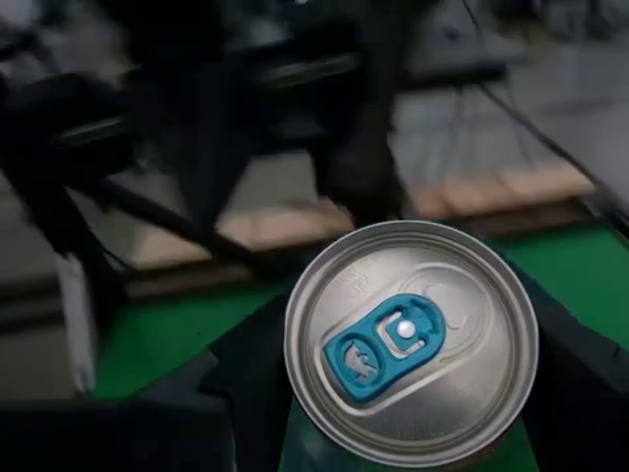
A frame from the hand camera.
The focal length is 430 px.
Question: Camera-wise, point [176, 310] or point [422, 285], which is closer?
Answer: Point [422, 285]

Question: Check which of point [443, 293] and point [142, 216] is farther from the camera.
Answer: Point [142, 216]

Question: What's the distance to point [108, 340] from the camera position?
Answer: About 56.4 cm

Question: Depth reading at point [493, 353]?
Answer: About 8.1 cm

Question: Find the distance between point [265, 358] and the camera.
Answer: About 7.6 cm

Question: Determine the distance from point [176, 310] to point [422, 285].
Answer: About 54.8 cm

